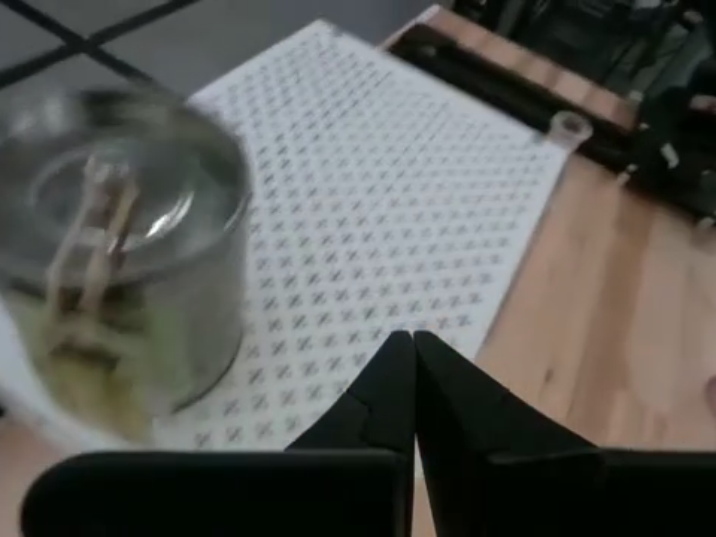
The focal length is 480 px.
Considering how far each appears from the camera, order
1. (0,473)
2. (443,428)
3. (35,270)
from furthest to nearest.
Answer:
(0,473) → (35,270) → (443,428)

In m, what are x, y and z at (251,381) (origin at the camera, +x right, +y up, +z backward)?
(-0.047, -0.050, -0.213)

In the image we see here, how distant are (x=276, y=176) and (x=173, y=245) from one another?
6.69 inches

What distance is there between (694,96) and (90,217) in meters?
0.616

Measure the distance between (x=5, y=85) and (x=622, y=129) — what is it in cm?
213.4

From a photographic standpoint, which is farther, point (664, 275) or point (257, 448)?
point (664, 275)

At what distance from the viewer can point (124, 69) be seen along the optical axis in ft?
6.698

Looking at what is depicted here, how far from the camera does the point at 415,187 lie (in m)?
0.322

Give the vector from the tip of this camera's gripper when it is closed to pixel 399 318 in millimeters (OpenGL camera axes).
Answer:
(9, -6, -146)

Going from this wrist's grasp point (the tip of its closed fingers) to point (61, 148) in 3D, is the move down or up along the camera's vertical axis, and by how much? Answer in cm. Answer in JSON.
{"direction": "up", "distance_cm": 5.7}

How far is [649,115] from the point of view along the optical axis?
1.907 ft

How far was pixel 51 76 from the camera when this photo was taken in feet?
6.363

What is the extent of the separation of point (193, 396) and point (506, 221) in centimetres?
22.2

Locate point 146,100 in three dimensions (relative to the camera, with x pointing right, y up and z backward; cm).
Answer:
(-7.2, 5.8, -16.8)

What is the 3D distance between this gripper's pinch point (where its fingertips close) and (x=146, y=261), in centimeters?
7.8

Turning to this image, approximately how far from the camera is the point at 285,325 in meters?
0.236

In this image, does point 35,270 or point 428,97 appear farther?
point 428,97

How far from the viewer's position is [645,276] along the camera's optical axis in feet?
1.762

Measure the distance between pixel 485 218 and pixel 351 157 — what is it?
98mm

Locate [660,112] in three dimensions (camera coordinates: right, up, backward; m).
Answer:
(0.362, 0.187, -0.566)

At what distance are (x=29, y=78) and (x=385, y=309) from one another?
223.6cm

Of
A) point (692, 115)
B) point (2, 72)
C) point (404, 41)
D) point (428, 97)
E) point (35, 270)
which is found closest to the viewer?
point (35, 270)

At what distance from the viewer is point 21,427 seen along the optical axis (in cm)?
30.9

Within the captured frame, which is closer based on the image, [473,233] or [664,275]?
[473,233]

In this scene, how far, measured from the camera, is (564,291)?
1.624ft

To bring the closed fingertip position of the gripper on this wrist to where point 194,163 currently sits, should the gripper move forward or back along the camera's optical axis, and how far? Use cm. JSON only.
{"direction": "forward", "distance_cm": 5.3}

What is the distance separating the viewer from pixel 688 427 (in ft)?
1.390
